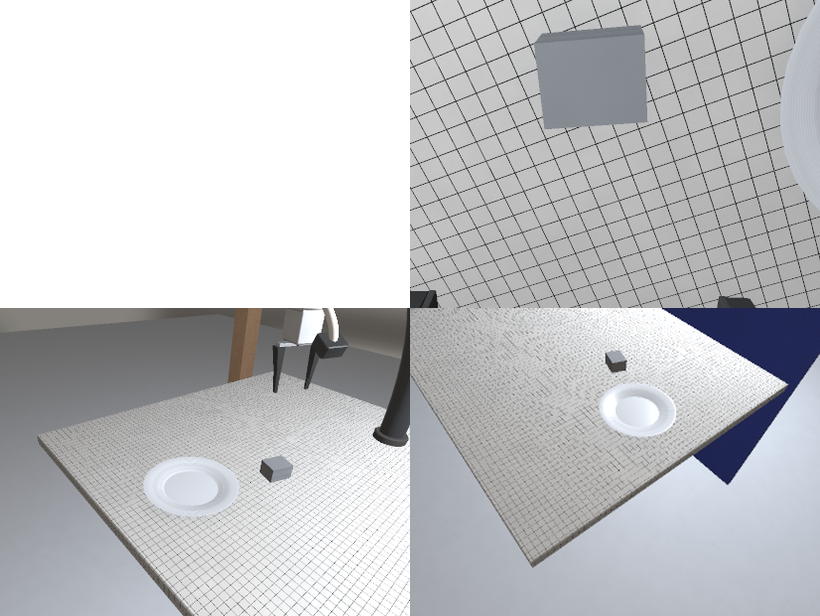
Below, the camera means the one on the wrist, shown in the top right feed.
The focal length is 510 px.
The distance from the camera to the block at column 592, row 77 is 265 mm.
In camera coordinates, the spot at column 431, row 54 has a depth of 294 mm.
Relative to the camera, the spot at column 668, row 281 sits at a depth of 353 mm.
The camera's distance to the spot at column 787, row 174 is greater than its distance to the spot at column 550, row 61 by 62 mm.
The distance from the spot at column 668, row 281 to the block at column 592, row 77 is 162 mm.
The z-distance from the camera to the spot at column 711, row 162 is 321 mm.
